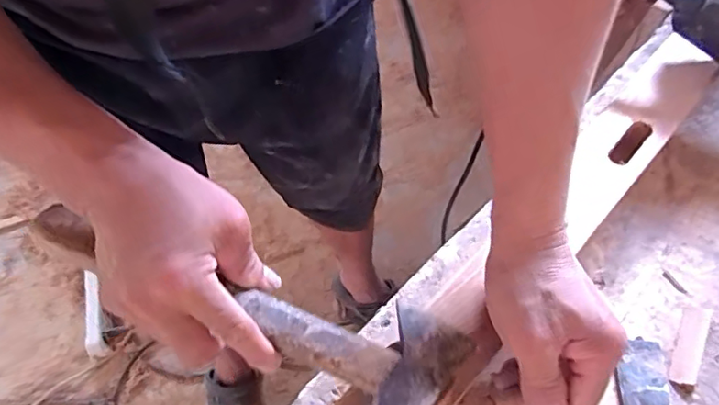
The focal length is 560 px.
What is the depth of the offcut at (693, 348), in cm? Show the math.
Opposite edges: (699, 305), (679, 387)
Real span ≈ 6.7 cm
Span in pixels = √((699 - 679)² + (387 - 305)²) = 84 px
Depth = focal length · real span / span in pixels = 560 · 6.7 / 84 = 44.7 cm
